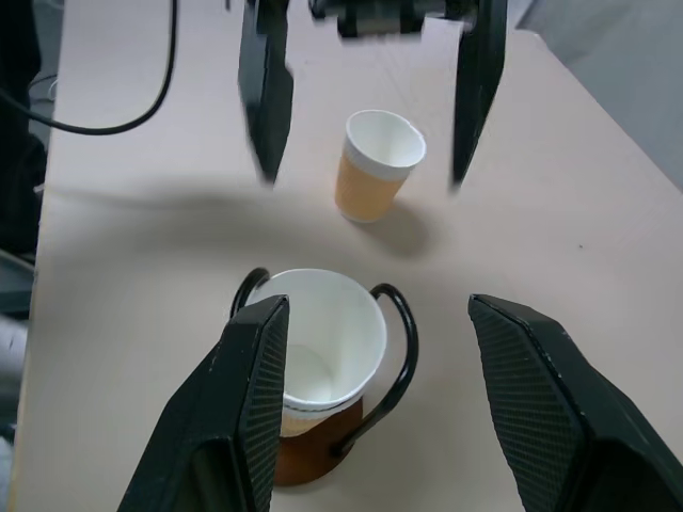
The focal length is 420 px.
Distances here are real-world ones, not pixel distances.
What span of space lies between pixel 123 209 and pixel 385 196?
229mm

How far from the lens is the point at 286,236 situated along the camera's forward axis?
1.258 feet

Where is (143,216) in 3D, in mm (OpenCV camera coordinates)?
(-163, -34, 358)

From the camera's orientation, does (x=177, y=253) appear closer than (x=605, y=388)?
No

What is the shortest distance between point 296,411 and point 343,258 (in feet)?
0.641

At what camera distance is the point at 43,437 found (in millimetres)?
252

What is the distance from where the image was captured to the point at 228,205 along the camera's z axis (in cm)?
38.5

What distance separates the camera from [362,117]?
392mm

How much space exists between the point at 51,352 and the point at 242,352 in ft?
0.901

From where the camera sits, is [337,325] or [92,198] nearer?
[337,325]

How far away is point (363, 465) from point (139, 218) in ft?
0.860

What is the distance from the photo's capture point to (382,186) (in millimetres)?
375

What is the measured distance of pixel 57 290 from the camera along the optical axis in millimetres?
304

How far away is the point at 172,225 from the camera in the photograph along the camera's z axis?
0.359m

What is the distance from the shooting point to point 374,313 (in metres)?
0.229

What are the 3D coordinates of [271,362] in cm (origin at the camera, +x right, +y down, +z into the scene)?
(-1.2, 2.0, 7.9)

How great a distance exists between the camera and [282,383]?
92 mm

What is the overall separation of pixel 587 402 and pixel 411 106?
1.790 ft

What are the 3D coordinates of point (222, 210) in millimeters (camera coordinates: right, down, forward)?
(-102, -40, 380)

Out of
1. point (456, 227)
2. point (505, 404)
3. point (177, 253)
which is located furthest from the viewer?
point (456, 227)

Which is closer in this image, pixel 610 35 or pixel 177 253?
pixel 177 253

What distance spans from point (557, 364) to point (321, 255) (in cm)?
31.8

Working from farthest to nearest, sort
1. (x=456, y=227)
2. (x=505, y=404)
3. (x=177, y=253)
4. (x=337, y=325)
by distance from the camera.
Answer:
1. (x=456, y=227)
2. (x=177, y=253)
3. (x=337, y=325)
4. (x=505, y=404)
